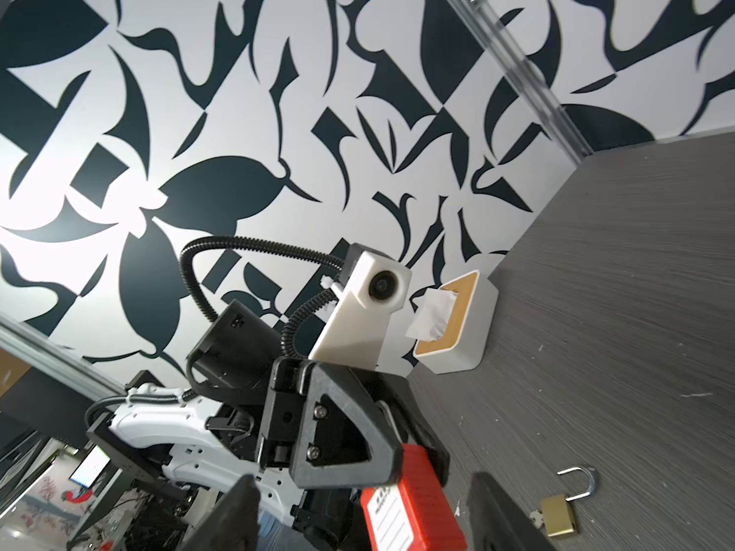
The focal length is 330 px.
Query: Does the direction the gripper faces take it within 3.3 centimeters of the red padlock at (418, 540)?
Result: no
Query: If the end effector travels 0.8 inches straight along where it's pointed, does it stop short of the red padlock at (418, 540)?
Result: no
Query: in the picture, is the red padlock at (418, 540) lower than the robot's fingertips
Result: yes
